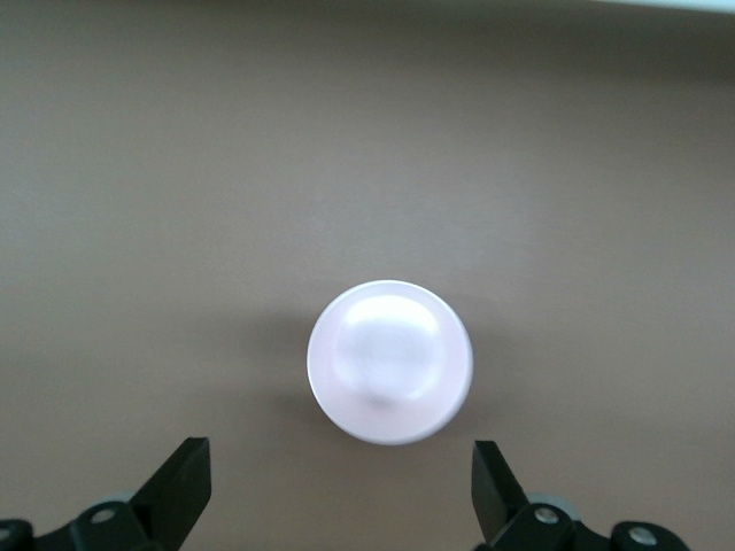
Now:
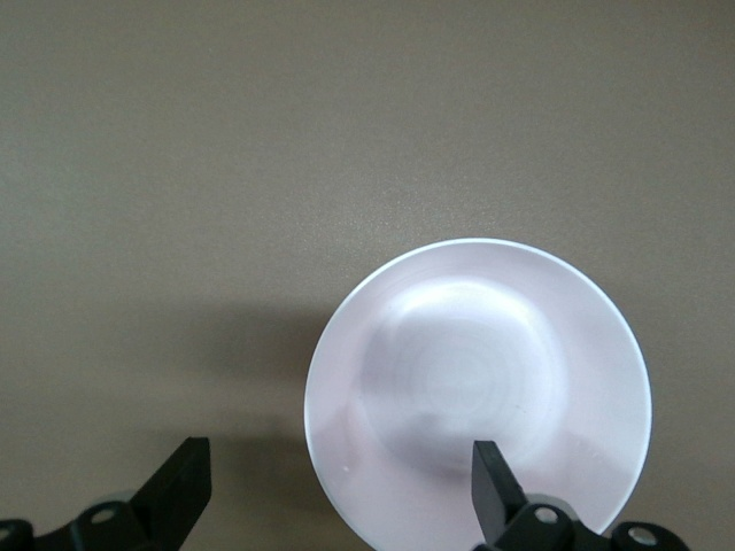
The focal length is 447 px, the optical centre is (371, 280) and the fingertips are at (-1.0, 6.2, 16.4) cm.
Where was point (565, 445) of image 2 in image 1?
[441, 385]
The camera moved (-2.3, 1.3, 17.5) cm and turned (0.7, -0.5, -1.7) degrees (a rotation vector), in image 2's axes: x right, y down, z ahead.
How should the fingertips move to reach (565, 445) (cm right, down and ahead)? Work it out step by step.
Same point in image 1: (441, 385)
Lens distortion: small
With the camera's turn undone = (441, 385) rotated by (-0.7, 0.5, 1.7) degrees = (442, 393)
Shift in x = 442 - 565 = -123 px
Pixels from centre = 442 - 371 = 71 px
Depth = (focal length * move right - pixels from centre * move ahead) / shift = (447 * (-2.3) - 71 * 17.5) / (-123) = (-1028.1 - 1242.5) / (-123) = -2270.6 / (-123) = 18.5 cm
Right of the camera = (x - centre x) * depth / focal length = (565 - 371) * 18.5 / 447 = 8.0 cm
Down from the camera = (y - centre y) * depth / focal length = (445 - 280) * 18.5 / 447 = 6.8 cm
Offset = (right, down, depth) - fingertips = (8.0, 6.8, 18.5) - (-1.0, 6.2, 16.4) = (9.0, 0.6, 2.1) cm
If I closed now, would that point be between the fingertips? no
